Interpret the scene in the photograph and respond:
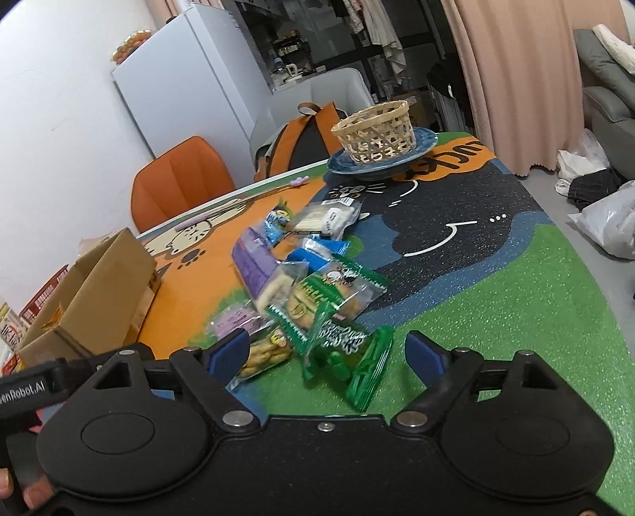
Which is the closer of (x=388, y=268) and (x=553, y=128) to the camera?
(x=388, y=268)

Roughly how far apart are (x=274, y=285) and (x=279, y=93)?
885mm

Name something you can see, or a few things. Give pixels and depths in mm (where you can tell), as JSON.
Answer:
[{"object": "wicker basket", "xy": [377, 130], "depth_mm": 327}, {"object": "blue plate", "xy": [345, 165]}, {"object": "dark green packet", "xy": [345, 349], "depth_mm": 155}]

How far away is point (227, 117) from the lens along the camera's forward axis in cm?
103.8

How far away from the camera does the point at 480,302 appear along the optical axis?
0.176 metres

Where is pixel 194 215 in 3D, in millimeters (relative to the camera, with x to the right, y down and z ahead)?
(-282, -99, 591)

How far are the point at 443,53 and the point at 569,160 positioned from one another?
184.6 centimetres

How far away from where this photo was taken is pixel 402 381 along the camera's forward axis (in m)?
0.158

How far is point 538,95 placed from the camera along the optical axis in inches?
42.51

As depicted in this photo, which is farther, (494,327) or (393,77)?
(393,77)

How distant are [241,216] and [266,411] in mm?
351

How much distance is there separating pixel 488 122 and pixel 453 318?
1.498m

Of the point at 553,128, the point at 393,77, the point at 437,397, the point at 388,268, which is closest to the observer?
the point at 437,397

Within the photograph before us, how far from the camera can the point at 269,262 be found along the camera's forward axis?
9.68 inches

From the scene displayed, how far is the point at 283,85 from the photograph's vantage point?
5.299 feet

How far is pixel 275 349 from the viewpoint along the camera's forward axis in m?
0.196

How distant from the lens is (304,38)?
241.8cm

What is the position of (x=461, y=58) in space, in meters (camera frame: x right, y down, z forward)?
(0.669, -1.001, 1.094)
